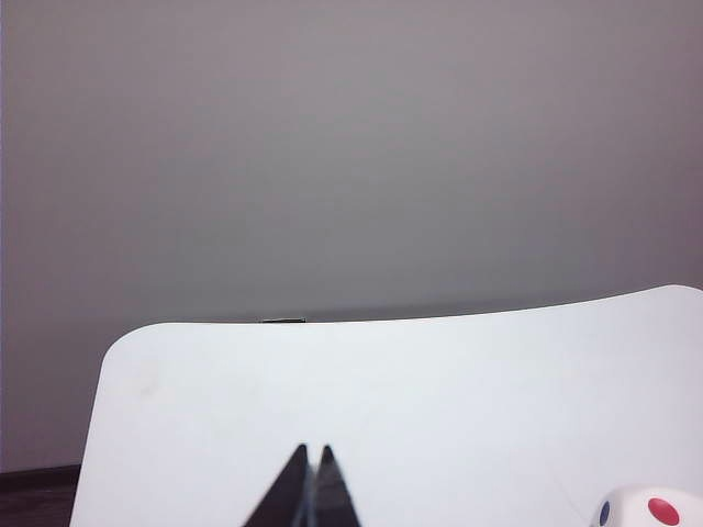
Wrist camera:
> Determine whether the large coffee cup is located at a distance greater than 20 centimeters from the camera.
no large coffee cup in this image
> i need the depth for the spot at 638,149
about 88.3 centimeters
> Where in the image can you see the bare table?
439,384
